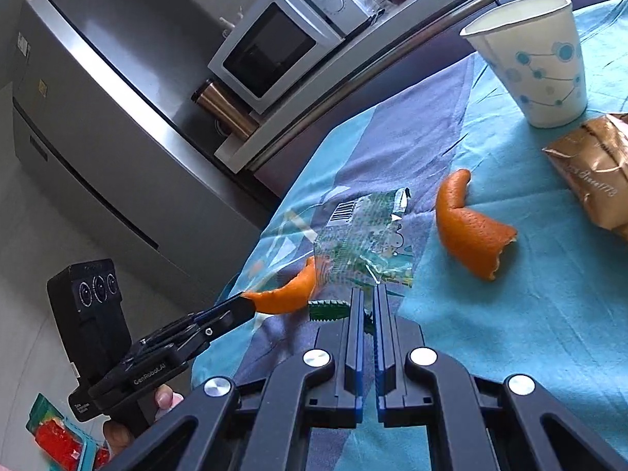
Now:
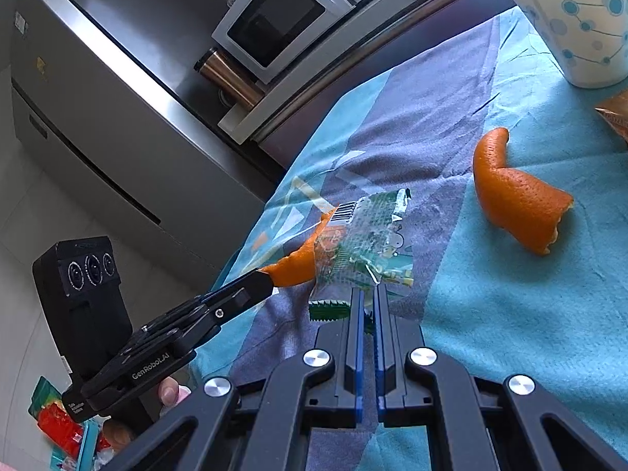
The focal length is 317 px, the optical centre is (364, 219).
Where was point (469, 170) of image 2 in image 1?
[434, 209]
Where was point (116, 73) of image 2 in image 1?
[117, 102]
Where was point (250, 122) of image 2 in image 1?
[246, 151]
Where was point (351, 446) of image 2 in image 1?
[334, 441]
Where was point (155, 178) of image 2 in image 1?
[154, 204]
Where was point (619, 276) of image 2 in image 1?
[552, 297]
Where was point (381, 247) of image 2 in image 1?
moved
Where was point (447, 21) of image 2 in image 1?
[431, 54]
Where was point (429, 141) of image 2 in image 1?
[405, 179]
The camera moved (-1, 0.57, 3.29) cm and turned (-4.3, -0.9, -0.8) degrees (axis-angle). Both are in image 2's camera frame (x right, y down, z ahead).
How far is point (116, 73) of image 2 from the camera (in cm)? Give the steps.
Same point in image 1: (117, 102)
Lens distortion: too large to triangulate
Estimated depth ≈ 54.0 cm
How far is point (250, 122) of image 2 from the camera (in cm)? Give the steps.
Same point in image 1: (246, 151)
Lens distortion: too large to triangulate
Estimated depth ≈ 72.8 cm
